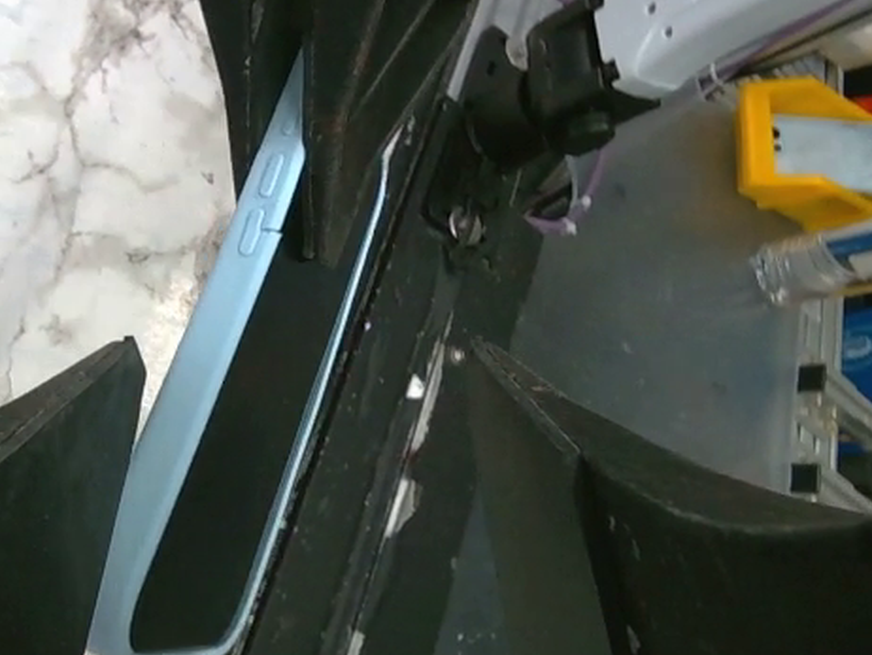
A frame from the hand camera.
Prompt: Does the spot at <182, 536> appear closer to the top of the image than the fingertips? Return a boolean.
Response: false

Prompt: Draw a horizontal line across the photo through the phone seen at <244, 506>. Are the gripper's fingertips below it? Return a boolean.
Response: false

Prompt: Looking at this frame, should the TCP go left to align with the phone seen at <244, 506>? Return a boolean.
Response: true

